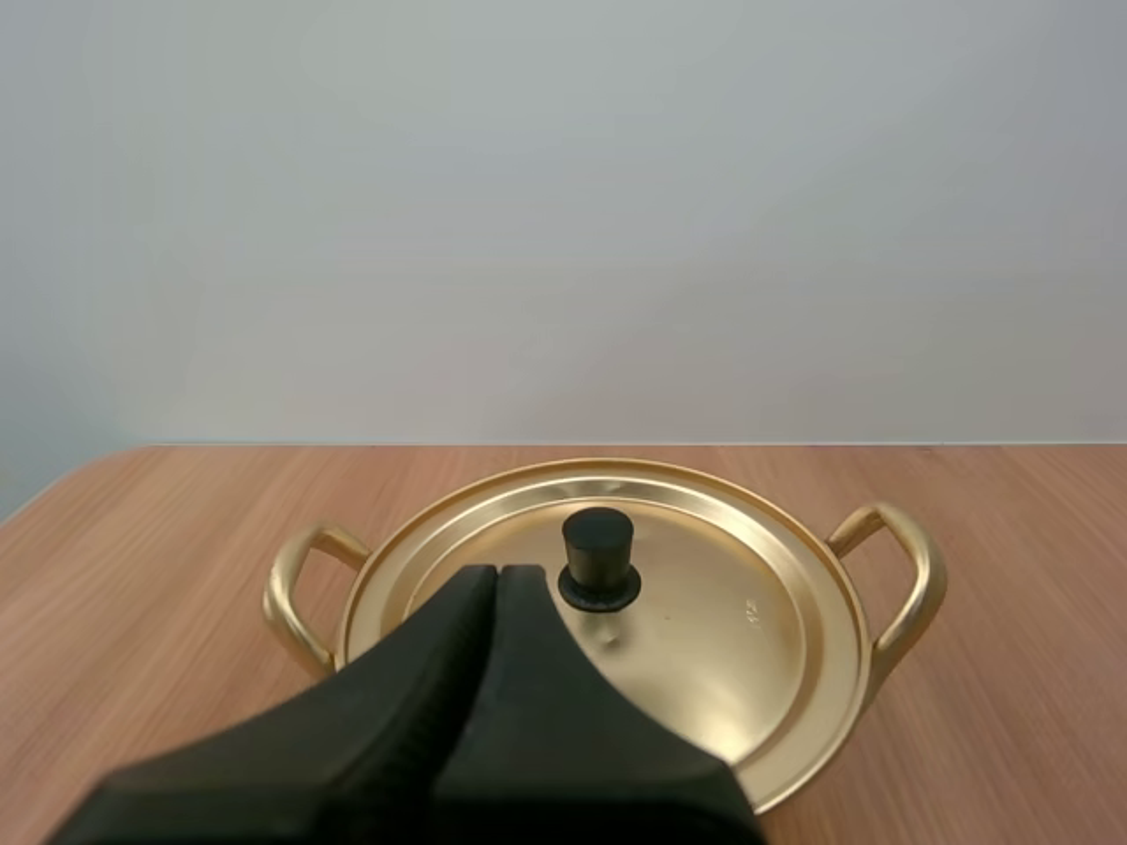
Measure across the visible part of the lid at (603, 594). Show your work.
True size: about 16.7 cm
Edge pixels: (409, 524), (864, 690)
Size in the image = sqrt((864 - 409)^2 + (690 - 524)^2) = 484 px
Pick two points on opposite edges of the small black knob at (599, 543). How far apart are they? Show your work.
True size: about 3.3 cm
Edge pixels: (599, 507), (599, 611)
Size in the image = 611 - 507 = 104 px
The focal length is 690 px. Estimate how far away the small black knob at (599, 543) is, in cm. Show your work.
Distance = focal length * true size / size in the image = 690 * 3.3 / 104 = 21.9 cm
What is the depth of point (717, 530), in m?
0.265
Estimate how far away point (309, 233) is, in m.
0.385
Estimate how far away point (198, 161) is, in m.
0.365
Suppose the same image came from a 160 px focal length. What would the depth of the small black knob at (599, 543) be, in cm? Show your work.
Distance = focal length * true size / size in the image = 160 * 3.3 / 104 = 5.1 cm
